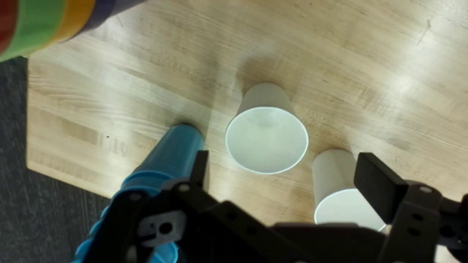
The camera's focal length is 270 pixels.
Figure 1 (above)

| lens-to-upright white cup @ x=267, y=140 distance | 30.7 centimeters |
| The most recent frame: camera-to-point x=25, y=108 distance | 155.8 centimeters |
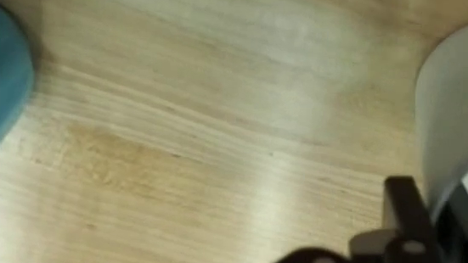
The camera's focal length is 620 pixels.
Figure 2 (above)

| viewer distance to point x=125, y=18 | 22.7 centimeters |
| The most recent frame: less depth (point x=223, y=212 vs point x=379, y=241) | point x=379, y=241 |
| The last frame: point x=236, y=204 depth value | 25.8 centimeters |
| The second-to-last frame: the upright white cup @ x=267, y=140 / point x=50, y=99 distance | 29.9 centimeters |
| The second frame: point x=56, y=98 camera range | 24.6 centimeters |
